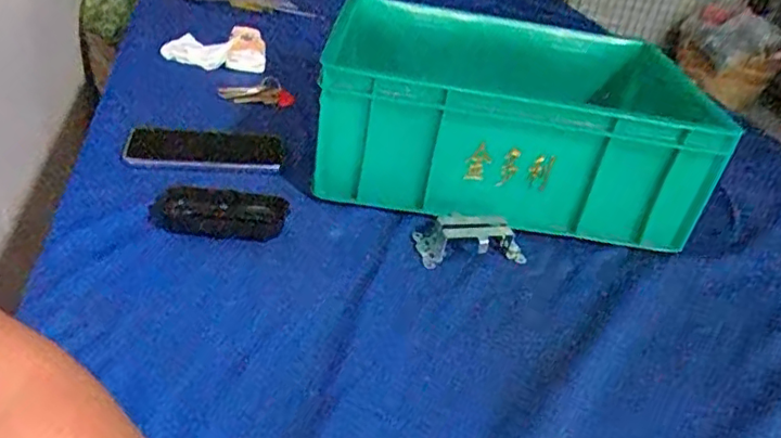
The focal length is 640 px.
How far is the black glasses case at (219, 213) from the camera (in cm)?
63.2
